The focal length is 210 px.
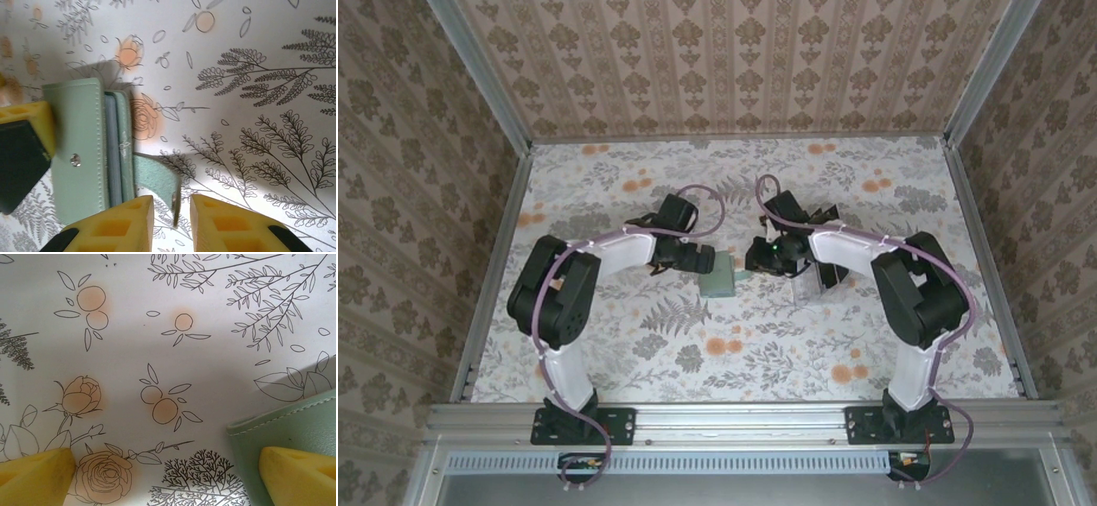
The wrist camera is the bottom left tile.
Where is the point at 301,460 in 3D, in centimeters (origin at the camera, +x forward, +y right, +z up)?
(7.5, 4.9, -3.0)

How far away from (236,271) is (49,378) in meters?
0.100

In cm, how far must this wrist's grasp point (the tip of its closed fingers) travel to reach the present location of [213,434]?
2.2

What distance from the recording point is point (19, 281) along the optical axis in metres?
0.089

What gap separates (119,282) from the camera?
0.302 ft

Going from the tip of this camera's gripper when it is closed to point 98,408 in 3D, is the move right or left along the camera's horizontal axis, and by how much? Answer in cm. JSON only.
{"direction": "left", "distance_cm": 3.5}

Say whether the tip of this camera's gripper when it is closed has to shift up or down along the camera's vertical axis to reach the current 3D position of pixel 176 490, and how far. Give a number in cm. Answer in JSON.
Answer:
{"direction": "down", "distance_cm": 1.9}

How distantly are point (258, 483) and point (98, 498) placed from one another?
77 mm

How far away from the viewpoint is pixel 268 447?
9.3 cm

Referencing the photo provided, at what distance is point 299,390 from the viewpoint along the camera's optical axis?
0.330 feet

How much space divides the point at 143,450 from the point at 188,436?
0.023 metres

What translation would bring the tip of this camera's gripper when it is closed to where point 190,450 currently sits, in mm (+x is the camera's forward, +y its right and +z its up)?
(5, 8, 1)

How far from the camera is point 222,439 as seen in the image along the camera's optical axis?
99 millimetres

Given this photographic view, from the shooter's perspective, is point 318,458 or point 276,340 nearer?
point 318,458

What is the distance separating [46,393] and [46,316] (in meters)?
0.035

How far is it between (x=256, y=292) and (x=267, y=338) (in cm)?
2.2

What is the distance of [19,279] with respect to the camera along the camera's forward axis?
0.089 meters

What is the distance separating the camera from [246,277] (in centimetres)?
9.6

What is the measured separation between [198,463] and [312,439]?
5.2 centimetres

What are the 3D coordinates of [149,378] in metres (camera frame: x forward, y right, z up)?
(0.095, -0.009, 0.001)

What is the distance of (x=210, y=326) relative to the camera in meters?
0.096

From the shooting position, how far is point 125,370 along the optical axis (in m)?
0.094

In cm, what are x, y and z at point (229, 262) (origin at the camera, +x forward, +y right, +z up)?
(9.5, 2.8, 5.5)
